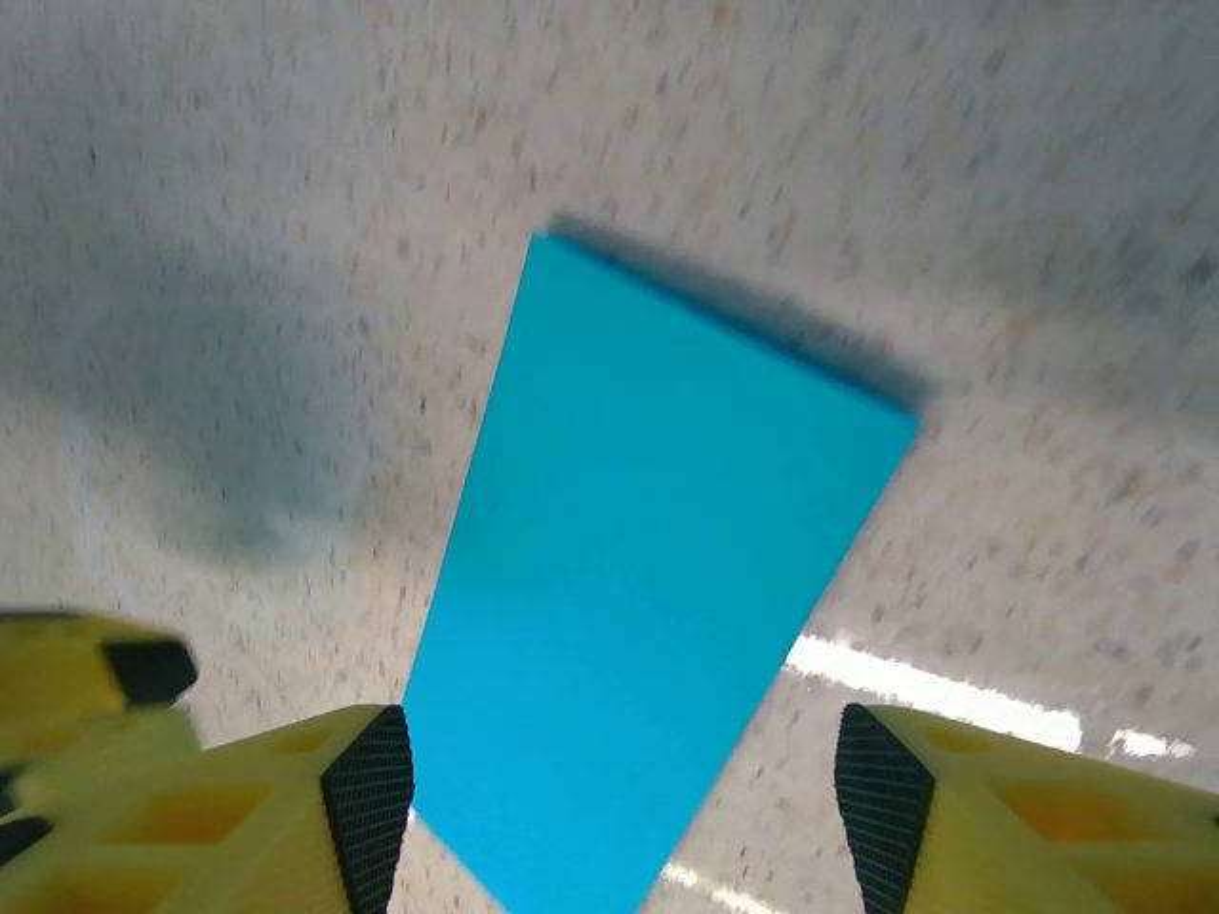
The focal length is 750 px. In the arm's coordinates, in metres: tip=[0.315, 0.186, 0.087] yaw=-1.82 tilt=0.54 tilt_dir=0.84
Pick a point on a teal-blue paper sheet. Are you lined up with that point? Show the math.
Teal-blue paper sheet: pixel (675, 480)
Going straight down, the gripper lands at: (797, 549)
Error right in the picture ≈ -0.029 m
Error up in the picture ≈ 0.012 m
Picture right, in the arm's axes = (cos(yaw), sin(yaw)) = (cos(-1.82), sin(-1.82)) = (-0.247, -0.969)
Picture up, in the arm's axes = (-sin(yaw), cos(yaw)) = (0.969, -0.247)
Move = error right * picture right + error up * picture up = -0.029 * (-0.247, -0.969) + 0.012 * (0.969, -0.247) = (0.019, 0.025) m
Goal = tip + move = (0.315, 0.186) + (0.019, 0.025) = (0.334, 0.211) m
Length of the move = sqrt(0.019^2 + 0.025^2) = 0.031 m
Lined up (within 0.02 m)? 0.031 >= 0.02, so no
